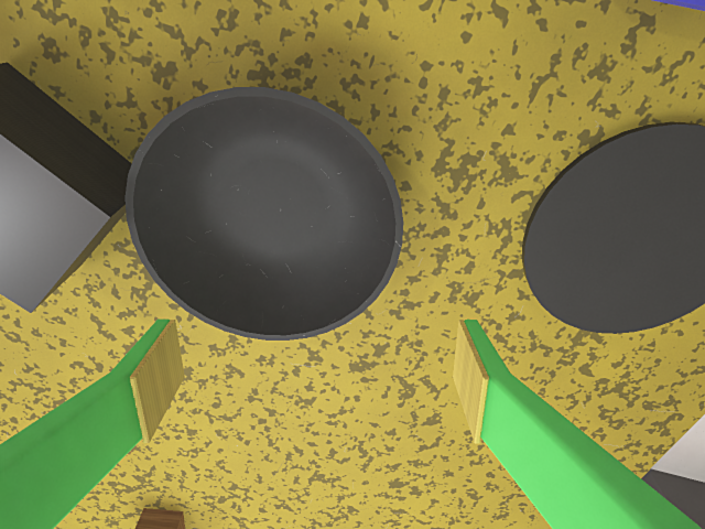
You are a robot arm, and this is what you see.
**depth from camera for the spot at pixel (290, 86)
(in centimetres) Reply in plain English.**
It's roughly 18.4 cm from the lens.

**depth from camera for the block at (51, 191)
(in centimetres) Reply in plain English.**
It's roughly 16.5 cm from the lens.

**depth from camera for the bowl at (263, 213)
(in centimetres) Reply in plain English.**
It's roughly 20.7 cm from the lens.

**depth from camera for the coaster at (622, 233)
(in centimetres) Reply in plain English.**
It's roughly 20.8 cm from the lens.

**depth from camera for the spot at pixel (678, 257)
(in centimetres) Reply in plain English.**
It's roughly 21.3 cm from the lens.

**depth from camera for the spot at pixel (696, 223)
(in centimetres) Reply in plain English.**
It's roughly 20.5 cm from the lens.

